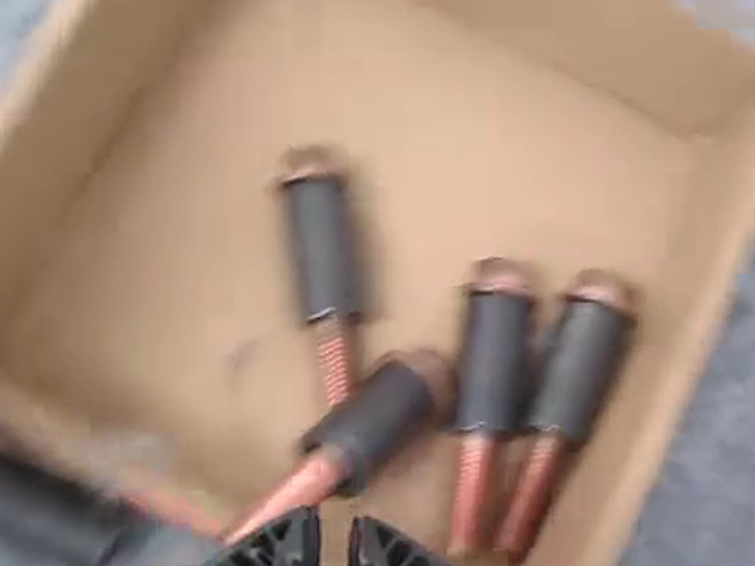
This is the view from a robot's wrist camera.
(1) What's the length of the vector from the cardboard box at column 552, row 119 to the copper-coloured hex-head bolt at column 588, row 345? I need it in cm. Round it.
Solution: That's roughly 7 centimeters.
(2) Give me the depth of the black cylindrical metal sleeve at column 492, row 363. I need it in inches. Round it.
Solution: Somewhere near 8 inches.
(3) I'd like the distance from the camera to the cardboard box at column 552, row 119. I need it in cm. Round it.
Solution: The cardboard box at column 552, row 119 sits about 23 centimeters away.
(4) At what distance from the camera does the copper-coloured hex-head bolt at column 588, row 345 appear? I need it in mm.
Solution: 207 millimeters, roughly.
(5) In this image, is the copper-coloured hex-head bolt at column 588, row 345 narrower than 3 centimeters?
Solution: yes
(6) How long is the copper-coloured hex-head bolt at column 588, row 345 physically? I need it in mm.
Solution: 79 millimeters, roughly.
